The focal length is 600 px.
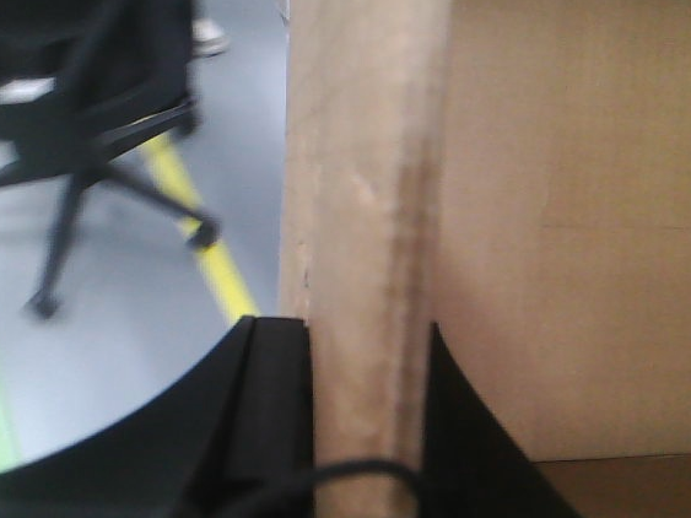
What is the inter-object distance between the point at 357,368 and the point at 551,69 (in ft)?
0.871

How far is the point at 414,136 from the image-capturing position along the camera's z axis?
0.250ft

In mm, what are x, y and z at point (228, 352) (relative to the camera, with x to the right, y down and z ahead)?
(-19, 15, 97)

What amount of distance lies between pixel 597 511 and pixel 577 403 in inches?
2.36

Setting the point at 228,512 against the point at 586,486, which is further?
the point at 586,486

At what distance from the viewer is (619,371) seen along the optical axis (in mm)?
329

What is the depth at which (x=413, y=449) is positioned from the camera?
0.078 m

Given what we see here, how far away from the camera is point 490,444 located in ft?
0.258

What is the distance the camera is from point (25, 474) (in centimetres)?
6.1

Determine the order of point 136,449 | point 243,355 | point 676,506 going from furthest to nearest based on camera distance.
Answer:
point 676,506
point 243,355
point 136,449

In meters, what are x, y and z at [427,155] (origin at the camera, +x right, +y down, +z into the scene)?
(0.010, -0.013, 0.077)

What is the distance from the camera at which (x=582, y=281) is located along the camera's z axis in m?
0.321

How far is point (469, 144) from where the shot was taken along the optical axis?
0.983 feet

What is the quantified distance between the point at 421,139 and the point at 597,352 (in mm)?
285

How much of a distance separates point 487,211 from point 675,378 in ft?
0.457

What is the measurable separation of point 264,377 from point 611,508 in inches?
9.67

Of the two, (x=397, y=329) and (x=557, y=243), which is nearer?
(x=397, y=329)

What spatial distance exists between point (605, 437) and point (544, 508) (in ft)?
0.977

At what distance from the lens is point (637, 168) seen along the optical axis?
1.050 ft

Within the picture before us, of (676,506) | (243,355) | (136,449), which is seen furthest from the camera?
(676,506)

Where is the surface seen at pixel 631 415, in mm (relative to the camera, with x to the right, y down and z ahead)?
(151, 83, 334)

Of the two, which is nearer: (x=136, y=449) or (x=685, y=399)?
(x=136, y=449)

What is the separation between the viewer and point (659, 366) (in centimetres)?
33.3
